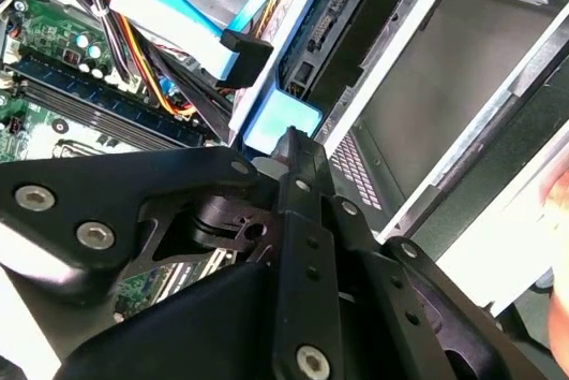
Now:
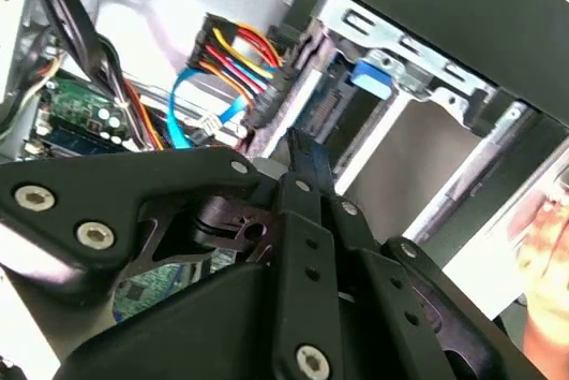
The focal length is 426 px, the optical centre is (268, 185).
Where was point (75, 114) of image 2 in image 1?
[50, 43]
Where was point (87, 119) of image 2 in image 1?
[63, 49]
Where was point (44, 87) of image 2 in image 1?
[12, 7]
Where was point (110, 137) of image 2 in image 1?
[91, 71]
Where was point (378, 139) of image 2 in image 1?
[420, 17]
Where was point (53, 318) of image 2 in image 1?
on the gripper
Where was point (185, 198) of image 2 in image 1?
on the gripper
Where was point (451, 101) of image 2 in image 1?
out of view
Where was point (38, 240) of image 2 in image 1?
on the gripper
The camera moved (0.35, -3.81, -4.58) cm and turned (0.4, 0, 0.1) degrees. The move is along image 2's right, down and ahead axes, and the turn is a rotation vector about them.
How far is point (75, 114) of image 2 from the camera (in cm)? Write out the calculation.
In image 1: (50, 43)
Lens distortion: small
With the camera's turn undone = (50, 43) rotated by (-0.4, 0, -0.1) degrees = (50, 47)
Disparity in y = 47 - 114 = -67 px
Pixels from centre = 47 - 185 = -138 px
Depth = (focal length * move down - pixels from centre * move ahead) / disparity = (426 * (-3.81) - (-138) * (-4.58)) / (-67) = (-1623.06 - 632.04) / (-67) = -2255.1 / (-67) = 33.7 cm
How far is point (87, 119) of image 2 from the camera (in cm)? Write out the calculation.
In image 1: (63, 49)
Lens distortion: small
With the camera's turn undone = (63, 49) rotated by (-0.4, 0, -0.1) degrees = (63, 53)
Disparity in y = 53 - 119 = -66 px
Pixels from centre = 53 - 185 = -132 px
Depth = (focal length * move down - pixels from centre * move ahead) / disparity = (426 * (-3.81) - (-132) * (-4.58)) / (-66) = (-1623.06 - 604.56) / (-66) = -2227.62 / (-66) = 33.8 cm
